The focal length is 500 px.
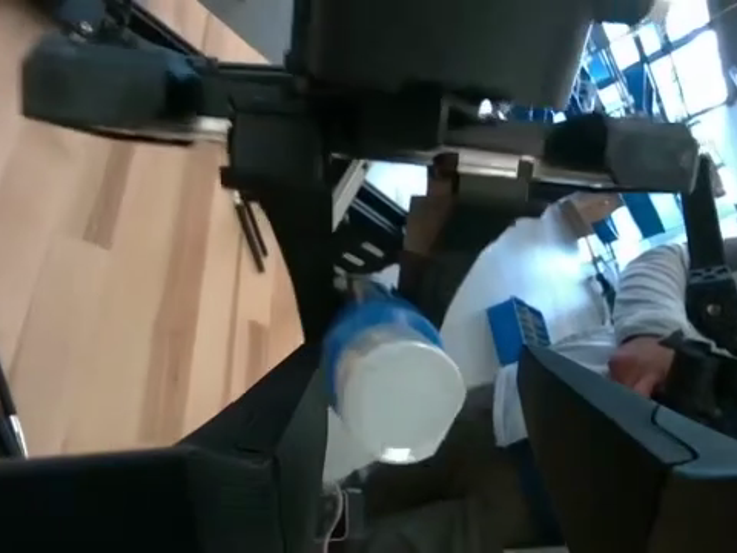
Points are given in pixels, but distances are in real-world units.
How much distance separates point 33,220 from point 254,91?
343 mm

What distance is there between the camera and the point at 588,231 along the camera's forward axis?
5.555 metres

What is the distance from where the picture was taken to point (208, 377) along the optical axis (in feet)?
1.518

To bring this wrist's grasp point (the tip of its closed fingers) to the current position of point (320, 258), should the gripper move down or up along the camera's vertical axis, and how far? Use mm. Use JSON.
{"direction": "up", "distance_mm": 25}

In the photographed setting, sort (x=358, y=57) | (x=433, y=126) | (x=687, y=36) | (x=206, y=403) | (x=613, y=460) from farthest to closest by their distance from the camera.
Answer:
(x=687, y=36) > (x=206, y=403) > (x=433, y=126) > (x=358, y=57) > (x=613, y=460)

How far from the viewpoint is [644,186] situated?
13.9 centimetres

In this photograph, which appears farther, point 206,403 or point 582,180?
point 206,403

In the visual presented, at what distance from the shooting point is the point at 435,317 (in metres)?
0.157

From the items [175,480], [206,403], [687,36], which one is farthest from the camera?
[687,36]

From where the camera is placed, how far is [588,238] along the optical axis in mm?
5567

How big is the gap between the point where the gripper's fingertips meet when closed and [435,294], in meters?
0.050

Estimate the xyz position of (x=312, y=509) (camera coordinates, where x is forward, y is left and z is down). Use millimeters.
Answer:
(69, 8, 33)

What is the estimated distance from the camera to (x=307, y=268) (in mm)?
148

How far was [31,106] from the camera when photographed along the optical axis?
0.120 meters

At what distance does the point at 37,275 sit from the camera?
0.382 metres

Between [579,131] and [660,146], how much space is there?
23 mm

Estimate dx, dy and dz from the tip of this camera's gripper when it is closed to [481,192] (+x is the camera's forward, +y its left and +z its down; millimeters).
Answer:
(32, -16, -44)

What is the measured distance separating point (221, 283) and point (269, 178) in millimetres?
405

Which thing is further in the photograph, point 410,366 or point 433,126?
point 433,126

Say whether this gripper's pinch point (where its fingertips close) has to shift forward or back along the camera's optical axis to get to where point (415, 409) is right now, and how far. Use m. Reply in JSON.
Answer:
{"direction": "back", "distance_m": 0.027}

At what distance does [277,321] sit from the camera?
55.8 centimetres

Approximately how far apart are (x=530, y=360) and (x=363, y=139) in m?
0.079

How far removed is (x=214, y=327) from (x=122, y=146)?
0.632 ft

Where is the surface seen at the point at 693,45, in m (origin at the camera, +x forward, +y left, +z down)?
(4.420, -3.007, -2.142)

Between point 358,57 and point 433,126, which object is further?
point 433,126

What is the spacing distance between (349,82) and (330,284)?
5.8 cm

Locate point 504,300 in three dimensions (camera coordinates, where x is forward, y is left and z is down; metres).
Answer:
(3.468, -0.961, 0.169)
